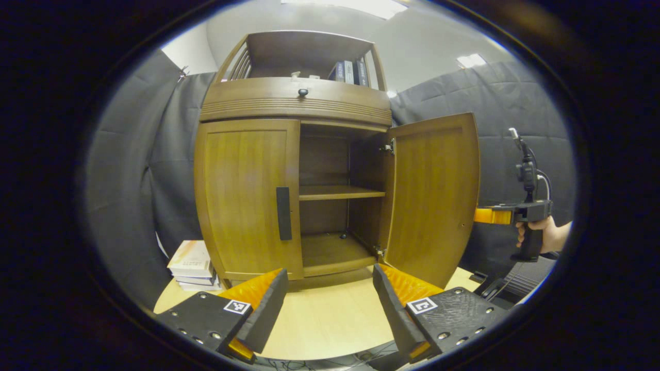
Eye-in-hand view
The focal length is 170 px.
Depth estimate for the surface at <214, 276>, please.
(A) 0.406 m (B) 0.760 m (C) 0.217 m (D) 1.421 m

A

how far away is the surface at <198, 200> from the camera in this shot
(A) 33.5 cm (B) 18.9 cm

A

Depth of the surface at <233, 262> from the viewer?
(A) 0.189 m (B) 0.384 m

B

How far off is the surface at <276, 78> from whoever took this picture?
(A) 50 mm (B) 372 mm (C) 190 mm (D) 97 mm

B

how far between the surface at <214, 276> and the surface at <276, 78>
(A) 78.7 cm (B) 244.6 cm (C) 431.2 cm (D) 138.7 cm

A

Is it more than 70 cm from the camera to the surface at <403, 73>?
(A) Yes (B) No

A

